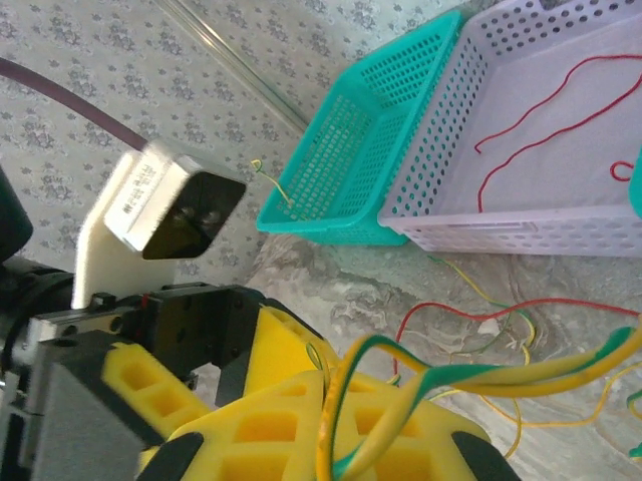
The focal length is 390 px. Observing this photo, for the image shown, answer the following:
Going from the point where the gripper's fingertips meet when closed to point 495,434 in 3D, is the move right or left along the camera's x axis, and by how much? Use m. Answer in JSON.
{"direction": "right", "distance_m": 0.136}

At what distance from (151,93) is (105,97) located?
0.267 feet

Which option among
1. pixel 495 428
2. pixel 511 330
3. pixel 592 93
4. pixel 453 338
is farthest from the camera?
pixel 592 93

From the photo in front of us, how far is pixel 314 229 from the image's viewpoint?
0.47 metres

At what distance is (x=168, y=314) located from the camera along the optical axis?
0.534 feet

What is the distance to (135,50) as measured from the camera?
2.350 ft

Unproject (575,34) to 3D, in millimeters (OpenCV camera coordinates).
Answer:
(310, -253, 475)

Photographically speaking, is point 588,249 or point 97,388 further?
point 588,249

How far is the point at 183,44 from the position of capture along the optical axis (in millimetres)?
768

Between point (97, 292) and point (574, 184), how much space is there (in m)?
0.40

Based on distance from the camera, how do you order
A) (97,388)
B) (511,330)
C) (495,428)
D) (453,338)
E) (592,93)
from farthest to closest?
(592,93)
(453,338)
(511,330)
(495,428)
(97,388)

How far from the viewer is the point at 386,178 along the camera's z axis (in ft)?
1.39

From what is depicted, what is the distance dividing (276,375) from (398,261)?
12.92 inches

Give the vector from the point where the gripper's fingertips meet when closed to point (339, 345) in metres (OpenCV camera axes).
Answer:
(0.020, 0.094, 0.394)

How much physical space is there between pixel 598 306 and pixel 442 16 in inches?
17.18

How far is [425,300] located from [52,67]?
69.5cm

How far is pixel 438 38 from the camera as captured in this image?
0.56 metres

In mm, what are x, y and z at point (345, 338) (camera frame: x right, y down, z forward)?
(29, 121, 487)

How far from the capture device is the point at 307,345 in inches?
7.24

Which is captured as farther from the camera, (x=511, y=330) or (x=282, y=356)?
(x=511, y=330)

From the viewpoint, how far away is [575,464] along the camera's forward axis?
0.26m

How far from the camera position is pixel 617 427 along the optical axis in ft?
0.84

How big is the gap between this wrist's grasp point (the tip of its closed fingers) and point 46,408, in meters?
0.07

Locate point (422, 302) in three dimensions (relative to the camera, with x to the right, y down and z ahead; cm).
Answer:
(11.1, 6.7, 43.1)

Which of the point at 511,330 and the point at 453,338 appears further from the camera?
the point at 453,338

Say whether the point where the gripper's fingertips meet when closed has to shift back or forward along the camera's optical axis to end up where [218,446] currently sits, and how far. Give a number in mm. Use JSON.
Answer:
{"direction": "back", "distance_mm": 33}

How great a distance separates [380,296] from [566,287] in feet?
0.68
